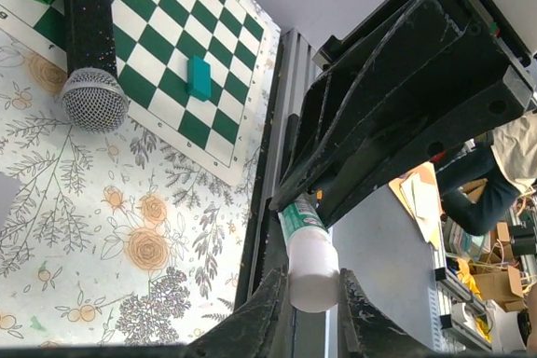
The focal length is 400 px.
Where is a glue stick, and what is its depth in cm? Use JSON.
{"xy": [312, 255], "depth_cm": 14.8}
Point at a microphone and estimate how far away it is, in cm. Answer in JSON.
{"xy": [95, 104], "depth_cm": 32.2}
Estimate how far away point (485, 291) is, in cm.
322.3
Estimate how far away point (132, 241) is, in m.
0.358
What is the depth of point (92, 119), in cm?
32.6
